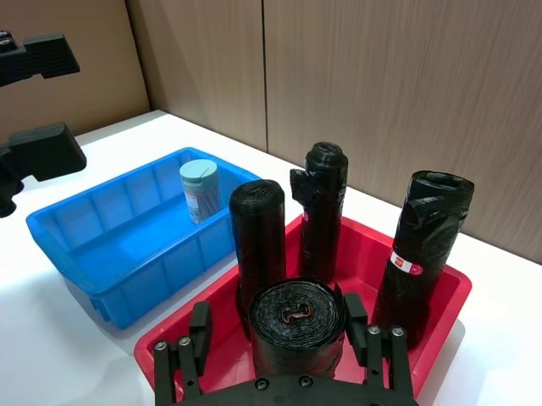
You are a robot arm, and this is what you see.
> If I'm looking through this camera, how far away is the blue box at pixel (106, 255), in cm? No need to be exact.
43 centimetres
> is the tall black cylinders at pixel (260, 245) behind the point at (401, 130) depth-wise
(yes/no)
no
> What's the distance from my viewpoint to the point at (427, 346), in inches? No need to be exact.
10 inches
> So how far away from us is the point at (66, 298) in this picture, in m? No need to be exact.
0.37 metres
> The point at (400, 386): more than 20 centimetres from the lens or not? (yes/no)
no
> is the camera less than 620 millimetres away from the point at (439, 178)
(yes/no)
yes
